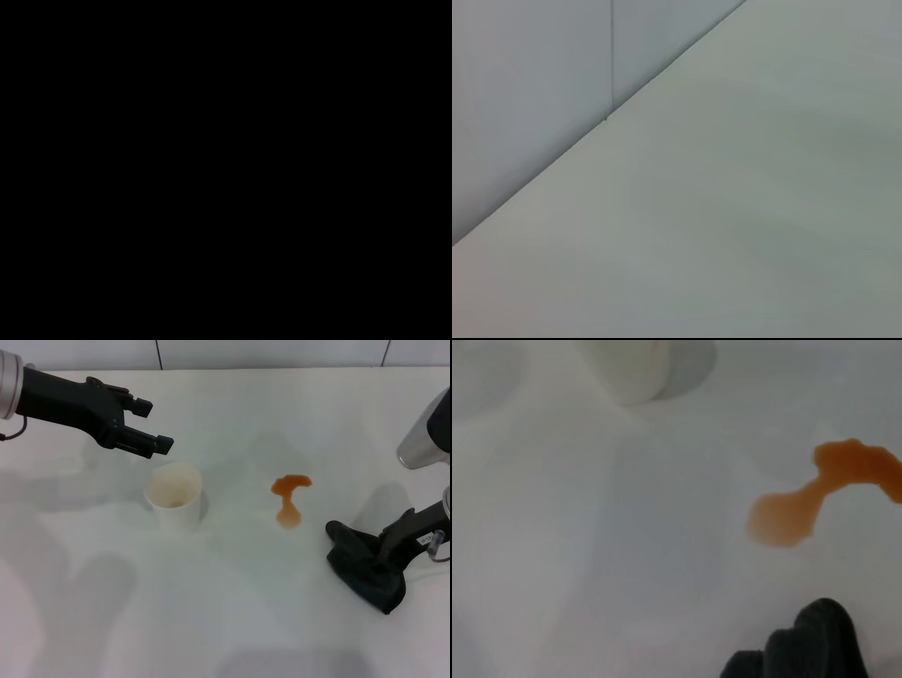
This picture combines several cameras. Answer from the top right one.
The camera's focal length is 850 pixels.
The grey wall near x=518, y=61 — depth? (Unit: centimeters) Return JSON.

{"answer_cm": 50.5}

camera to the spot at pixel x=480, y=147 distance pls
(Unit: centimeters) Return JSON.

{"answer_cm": 50.4}

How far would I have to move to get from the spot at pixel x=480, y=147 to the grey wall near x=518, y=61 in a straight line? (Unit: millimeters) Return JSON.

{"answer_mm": 54}

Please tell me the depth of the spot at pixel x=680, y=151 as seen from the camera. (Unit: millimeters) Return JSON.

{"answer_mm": 589}

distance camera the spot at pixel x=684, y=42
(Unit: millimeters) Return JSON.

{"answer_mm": 691}

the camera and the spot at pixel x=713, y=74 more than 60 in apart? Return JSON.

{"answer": false}

